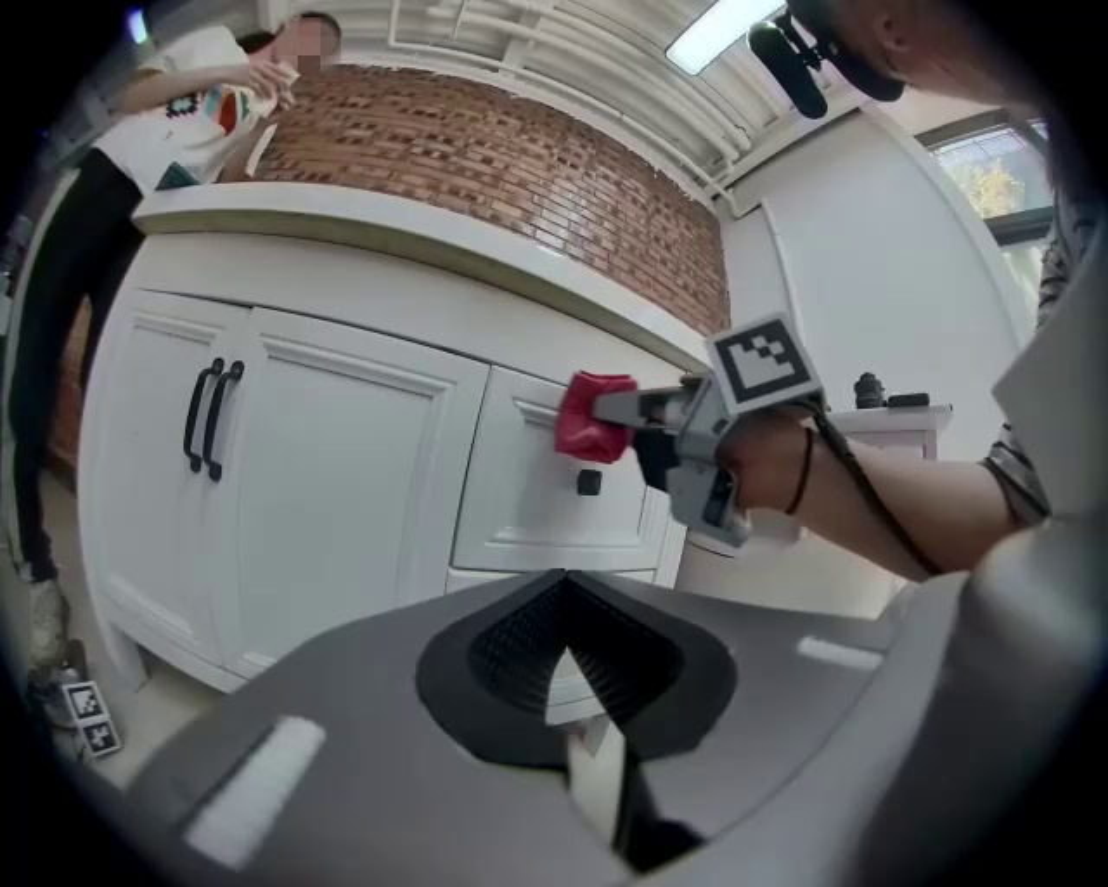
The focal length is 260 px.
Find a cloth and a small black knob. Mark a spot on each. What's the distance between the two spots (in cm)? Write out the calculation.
Cloth: at (587, 423), depth ~ 26.0 cm
Small black knob: at (589, 485), depth ~ 30.5 cm
Difference in the image plane ~ 7.1 cm
Depth difference = 30.5 - 26.0 = 4.5 cm
Distance = sqrt(difference in the image plane**2 + depth difference**2) = sqrt(7.1**2 + 4.5**2) = 8.4 cm
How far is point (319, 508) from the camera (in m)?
0.202
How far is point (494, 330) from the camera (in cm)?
27.5
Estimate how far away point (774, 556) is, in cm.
51.6
